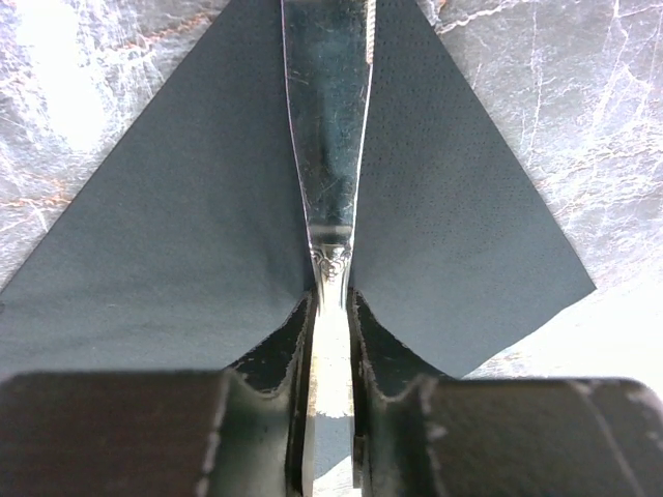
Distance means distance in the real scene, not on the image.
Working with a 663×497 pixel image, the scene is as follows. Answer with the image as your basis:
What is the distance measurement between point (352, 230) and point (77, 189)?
0.249ft

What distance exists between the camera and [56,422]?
0.032 metres

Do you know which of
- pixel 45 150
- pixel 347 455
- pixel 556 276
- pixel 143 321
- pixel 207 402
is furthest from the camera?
pixel 347 455

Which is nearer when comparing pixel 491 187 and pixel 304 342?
pixel 304 342

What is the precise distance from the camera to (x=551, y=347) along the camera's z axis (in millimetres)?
230

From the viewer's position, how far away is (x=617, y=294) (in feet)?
0.692

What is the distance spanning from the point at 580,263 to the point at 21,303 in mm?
216

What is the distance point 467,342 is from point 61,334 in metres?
0.171

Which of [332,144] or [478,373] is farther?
[478,373]

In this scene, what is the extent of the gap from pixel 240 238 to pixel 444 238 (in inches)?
2.89

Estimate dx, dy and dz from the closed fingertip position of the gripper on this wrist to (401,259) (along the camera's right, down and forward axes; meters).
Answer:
(0.025, -0.015, 0.002)

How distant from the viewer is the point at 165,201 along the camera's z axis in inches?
4.42

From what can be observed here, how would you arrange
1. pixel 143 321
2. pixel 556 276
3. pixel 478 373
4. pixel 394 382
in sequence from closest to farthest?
pixel 394 382, pixel 143 321, pixel 556 276, pixel 478 373

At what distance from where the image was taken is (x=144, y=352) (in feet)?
0.485

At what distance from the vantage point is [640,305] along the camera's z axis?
0.742ft

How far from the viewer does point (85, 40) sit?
0.277ft

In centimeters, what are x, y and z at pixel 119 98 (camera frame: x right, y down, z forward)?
(-5.0, -3.5, 9.3)

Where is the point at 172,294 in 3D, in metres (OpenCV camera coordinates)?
(-0.055, 0.015, 0.134)

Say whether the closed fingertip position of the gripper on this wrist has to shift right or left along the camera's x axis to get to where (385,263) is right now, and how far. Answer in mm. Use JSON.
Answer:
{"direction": "right", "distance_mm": 19}

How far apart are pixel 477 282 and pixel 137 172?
13.4 centimetres

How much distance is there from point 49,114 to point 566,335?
9.81 inches

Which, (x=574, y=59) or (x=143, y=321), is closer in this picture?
(x=574, y=59)

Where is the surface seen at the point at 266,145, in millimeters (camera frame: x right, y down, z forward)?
(-19, -28, 109)

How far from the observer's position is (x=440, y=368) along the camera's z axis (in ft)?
0.695

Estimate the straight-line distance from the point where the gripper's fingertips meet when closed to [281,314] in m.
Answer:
0.021

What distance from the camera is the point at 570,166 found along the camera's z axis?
0.470 feet

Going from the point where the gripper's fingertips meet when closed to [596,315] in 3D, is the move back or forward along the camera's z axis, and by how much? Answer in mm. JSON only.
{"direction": "forward", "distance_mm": 71}
